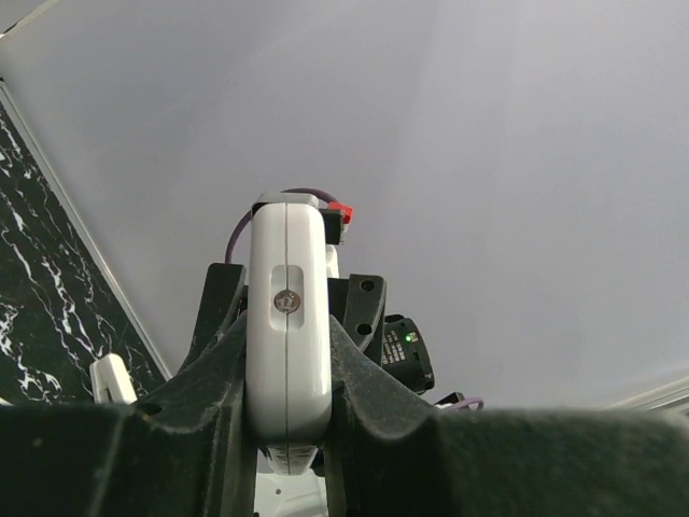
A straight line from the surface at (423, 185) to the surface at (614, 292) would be 35.1 centimetres long.
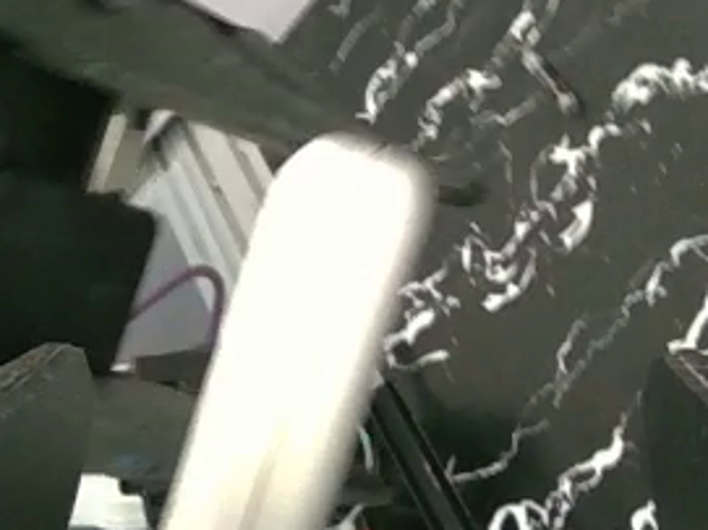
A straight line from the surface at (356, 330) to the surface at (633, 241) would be 38.5 centimetres long.
